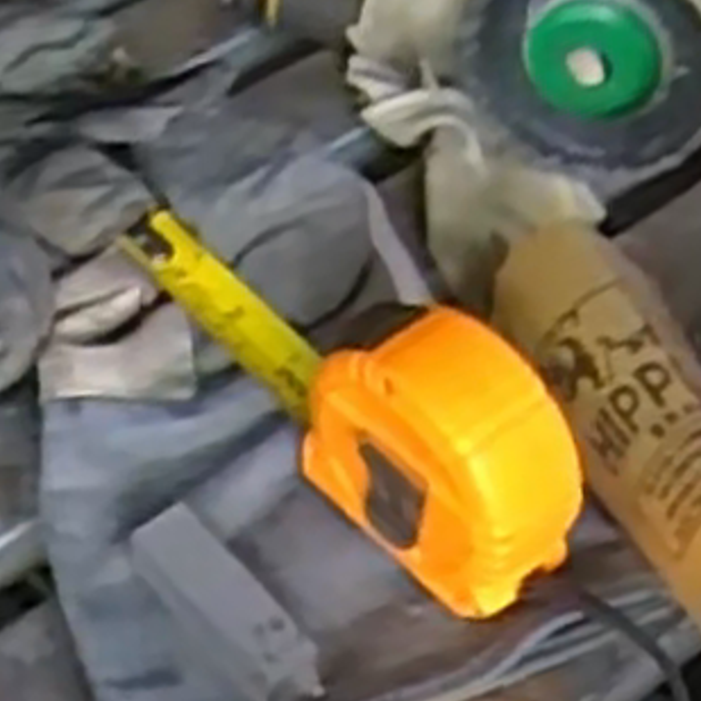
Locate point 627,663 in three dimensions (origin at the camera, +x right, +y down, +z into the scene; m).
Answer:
(0.077, 0.088, 0.497)

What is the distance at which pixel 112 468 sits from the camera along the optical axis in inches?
20.70

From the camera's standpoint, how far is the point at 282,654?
47.3 cm

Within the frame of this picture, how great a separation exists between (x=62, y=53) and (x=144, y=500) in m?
0.17

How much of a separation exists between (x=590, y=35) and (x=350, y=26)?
0.301 ft

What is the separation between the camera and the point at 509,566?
1.578ft

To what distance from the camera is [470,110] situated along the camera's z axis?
2.084 ft

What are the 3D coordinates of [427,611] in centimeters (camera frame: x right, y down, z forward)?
(2.2, 7.5, 50.5)

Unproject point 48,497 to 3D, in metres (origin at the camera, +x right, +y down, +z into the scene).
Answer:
(-0.091, 0.045, 0.518)

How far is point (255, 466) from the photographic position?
53.0 centimetres

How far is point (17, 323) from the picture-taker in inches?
21.48

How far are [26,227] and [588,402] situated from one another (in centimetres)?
18.1

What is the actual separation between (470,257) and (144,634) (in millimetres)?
189

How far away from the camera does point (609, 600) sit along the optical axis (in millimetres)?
499

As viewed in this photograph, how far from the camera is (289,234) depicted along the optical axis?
1.826 feet

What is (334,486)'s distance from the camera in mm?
523

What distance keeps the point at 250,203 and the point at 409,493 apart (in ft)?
0.40

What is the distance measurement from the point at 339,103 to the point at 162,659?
9.91 inches
